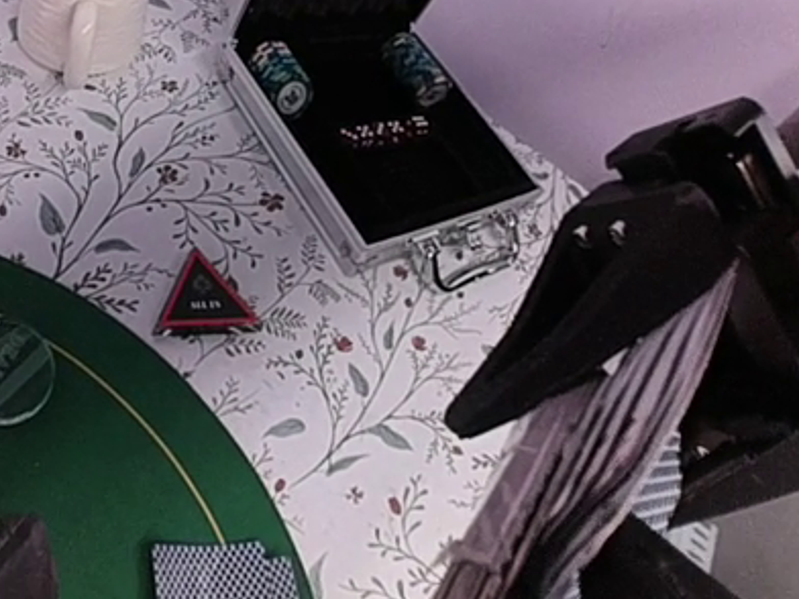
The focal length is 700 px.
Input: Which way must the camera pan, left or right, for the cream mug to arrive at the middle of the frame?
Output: left
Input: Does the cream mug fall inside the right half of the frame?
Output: no
